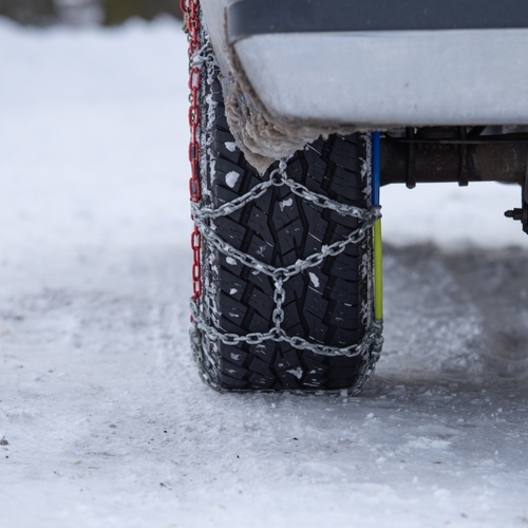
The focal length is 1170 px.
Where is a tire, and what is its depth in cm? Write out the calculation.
Location: (283, 243)
Opposite edges: (213, 62), (296, 389)
Apparent size = √((296 − 213)² + (389 − 62)²) = 337 px
True size ≈ 47.0 cm
Distance from the camera = focal length × true size / apparent size = 1170 × 47.0 / 337 = 163.2 cm
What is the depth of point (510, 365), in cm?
193.8
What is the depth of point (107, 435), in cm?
155.8
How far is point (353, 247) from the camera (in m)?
1.631
